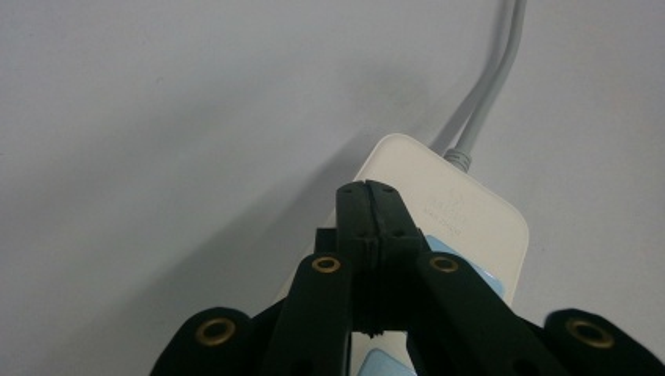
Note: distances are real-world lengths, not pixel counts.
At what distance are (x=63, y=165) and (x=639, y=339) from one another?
0.260m

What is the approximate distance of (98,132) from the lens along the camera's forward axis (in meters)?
0.133

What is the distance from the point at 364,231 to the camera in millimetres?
81

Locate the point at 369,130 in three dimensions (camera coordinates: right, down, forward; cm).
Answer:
(1.8, -2.8, 16.6)

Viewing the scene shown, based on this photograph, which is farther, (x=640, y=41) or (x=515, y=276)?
(x=640, y=41)

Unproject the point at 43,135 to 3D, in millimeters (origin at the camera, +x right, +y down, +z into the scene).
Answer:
(-109, -20, 127)

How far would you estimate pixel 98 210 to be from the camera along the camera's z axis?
0.123 metres

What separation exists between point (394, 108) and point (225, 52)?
8.8cm

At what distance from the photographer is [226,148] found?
144 millimetres

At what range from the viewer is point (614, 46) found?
250mm

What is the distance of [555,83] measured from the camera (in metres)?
0.217

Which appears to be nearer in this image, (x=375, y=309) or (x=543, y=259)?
(x=375, y=309)

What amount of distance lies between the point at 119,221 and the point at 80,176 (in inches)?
0.92

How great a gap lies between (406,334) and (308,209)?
7.4cm

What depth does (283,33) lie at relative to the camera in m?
0.175

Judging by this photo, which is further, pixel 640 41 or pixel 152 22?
pixel 640 41

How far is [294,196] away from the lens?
14.4 cm

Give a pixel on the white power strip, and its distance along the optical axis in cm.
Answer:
(477,220), 12.7 cm
